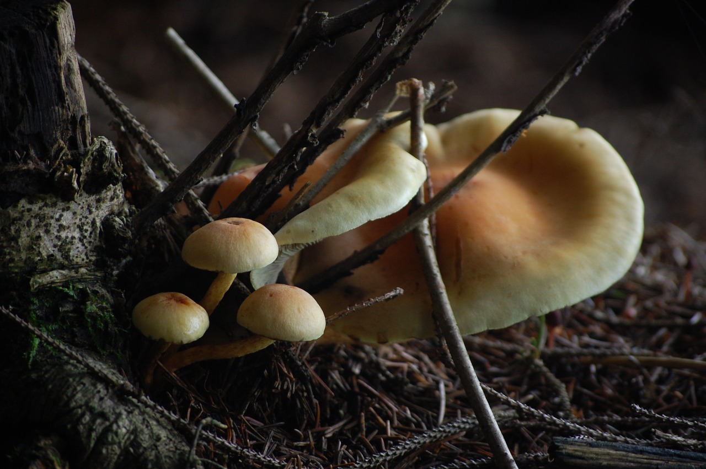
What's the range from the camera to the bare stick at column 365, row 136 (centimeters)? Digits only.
13.6
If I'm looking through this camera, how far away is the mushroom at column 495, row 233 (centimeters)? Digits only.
13.7
